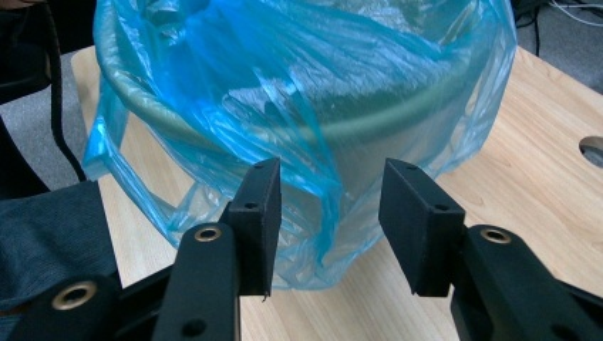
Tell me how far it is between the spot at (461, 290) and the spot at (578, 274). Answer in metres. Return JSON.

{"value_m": 0.303}

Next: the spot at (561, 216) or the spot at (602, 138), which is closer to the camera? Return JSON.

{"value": "spot at (561, 216)"}

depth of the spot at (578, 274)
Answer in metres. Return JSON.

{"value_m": 0.277}

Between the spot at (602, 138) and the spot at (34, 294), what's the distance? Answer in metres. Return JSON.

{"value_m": 0.616}

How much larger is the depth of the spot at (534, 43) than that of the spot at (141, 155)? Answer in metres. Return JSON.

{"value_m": 1.049}

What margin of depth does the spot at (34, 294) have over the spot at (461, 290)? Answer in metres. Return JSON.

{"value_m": 0.202}

